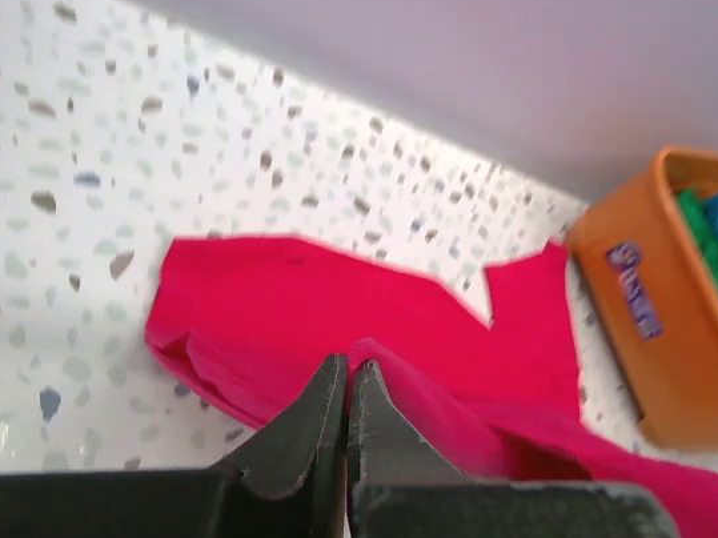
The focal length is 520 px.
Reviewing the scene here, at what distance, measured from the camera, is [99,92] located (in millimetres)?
477

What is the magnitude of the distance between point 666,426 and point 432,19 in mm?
552

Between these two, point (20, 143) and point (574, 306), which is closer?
point (20, 143)

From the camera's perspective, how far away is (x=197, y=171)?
1.615 feet

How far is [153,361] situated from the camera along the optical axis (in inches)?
15.84

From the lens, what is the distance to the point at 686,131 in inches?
27.92

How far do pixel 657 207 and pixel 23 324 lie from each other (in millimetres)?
632

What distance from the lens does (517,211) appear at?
0.707 meters

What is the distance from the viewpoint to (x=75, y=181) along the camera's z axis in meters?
0.432

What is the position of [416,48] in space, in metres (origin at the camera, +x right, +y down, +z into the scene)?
(0.067, -0.256, 0.606)

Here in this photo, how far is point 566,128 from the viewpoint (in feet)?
2.333

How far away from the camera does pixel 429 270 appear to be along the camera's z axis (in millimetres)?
582

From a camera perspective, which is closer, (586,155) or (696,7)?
(696,7)

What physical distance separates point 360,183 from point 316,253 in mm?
117

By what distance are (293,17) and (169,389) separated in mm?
414

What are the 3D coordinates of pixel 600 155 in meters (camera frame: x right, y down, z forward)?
(0.358, -0.169, 0.757)

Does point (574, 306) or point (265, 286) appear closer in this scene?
point (265, 286)
